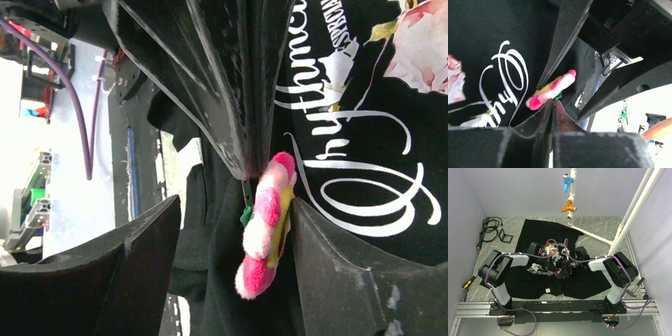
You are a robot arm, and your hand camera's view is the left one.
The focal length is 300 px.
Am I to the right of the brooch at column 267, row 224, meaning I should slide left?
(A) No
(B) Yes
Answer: (A) No
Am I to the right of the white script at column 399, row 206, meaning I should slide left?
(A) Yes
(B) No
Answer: (B) No
